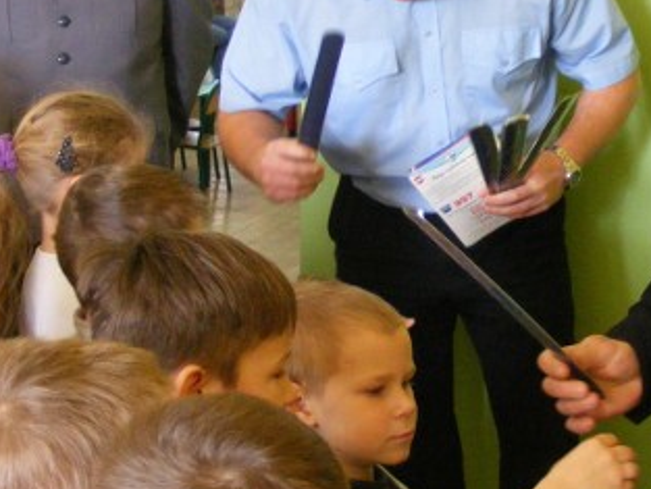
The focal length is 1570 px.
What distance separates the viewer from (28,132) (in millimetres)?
2718

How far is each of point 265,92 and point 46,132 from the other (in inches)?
20.5

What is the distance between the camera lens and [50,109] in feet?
8.97

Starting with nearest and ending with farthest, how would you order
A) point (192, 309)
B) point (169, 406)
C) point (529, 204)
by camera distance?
point (169, 406)
point (192, 309)
point (529, 204)

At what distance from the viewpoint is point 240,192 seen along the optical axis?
7753mm

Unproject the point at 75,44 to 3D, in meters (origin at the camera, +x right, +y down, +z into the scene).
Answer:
(-0.52, -0.42, 3.33)

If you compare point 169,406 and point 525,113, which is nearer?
point 169,406

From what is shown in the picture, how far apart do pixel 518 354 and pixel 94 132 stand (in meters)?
0.93

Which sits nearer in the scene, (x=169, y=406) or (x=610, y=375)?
(x=169, y=406)

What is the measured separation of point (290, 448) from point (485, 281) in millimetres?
737

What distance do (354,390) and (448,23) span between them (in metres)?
1.04

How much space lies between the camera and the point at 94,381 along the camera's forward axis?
163 cm

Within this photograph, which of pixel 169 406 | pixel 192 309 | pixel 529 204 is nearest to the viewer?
pixel 169 406

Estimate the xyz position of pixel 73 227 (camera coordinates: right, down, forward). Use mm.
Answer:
(-381, -26, 2408)

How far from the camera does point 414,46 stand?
2959mm

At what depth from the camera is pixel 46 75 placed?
11.0 feet

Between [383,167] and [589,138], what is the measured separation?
1.30 feet

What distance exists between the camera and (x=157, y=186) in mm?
2418

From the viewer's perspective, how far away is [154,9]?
337cm

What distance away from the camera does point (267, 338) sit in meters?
1.93

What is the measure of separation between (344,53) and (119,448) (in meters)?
1.69

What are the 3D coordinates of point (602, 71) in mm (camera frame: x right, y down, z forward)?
(525, -328, 2955)

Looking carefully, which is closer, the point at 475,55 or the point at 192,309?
the point at 192,309
